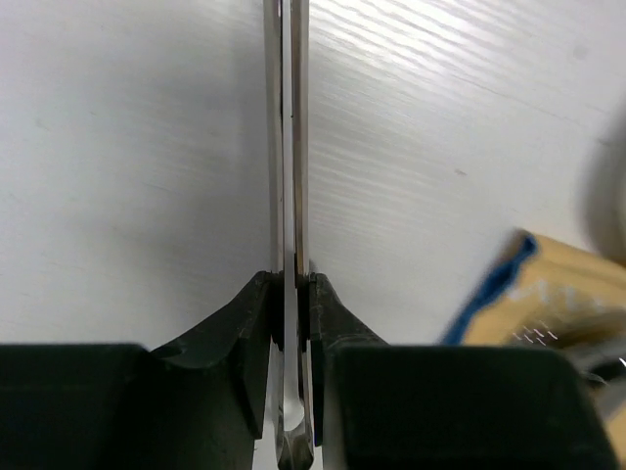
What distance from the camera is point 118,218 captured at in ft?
0.466

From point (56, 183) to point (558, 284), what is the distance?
0.641ft

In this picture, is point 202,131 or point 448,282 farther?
point 448,282

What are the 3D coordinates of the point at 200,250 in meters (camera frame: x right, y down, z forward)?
(-0.041, 0.004, 0.149)

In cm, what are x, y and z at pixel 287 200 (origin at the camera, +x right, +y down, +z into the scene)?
(-0.7, -1.4, 14.1)

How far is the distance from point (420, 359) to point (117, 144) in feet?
0.423

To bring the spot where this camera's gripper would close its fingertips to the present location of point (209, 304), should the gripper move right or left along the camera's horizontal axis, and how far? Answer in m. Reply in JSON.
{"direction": "left", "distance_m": 0.035}

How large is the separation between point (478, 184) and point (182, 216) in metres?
0.111

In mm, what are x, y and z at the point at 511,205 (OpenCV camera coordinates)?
(79, -13, 147)

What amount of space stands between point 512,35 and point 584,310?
4.54 inches

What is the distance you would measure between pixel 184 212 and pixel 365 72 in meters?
0.080

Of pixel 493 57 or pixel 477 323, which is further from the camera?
pixel 477 323

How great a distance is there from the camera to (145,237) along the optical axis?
0.478 ft

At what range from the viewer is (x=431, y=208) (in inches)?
5.74

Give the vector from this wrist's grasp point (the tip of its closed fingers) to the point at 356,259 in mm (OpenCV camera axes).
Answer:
(26, -8, 5)

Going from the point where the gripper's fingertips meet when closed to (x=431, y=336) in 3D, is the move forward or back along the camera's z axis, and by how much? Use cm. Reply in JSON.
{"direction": "forward", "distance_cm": 2.4}

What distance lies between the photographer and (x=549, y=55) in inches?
4.85

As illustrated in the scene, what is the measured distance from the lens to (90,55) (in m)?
0.118

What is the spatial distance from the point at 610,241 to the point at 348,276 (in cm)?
10.7

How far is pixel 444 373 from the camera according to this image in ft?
0.106

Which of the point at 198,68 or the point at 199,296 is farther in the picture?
the point at 199,296

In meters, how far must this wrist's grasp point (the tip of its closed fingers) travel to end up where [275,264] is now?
0.010

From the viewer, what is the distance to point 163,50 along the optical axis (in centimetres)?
11.8

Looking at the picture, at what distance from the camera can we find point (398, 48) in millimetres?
121

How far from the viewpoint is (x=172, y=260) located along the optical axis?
151 mm
